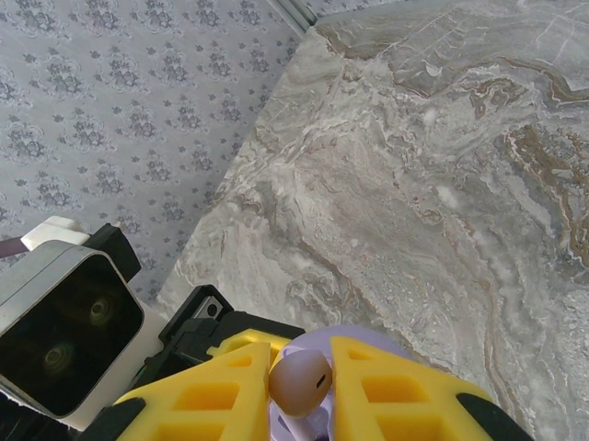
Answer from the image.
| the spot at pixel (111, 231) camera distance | 13.4 centimeters. |
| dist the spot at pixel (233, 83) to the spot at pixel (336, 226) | 41.8 centimeters. |
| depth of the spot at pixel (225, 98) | 70.7 centimeters. |
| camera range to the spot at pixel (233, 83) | 70.8 centimeters. |
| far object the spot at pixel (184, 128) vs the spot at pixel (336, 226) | The spot at pixel (184, 128). |
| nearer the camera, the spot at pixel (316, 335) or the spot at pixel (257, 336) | The spot at pixel (316, 335). |
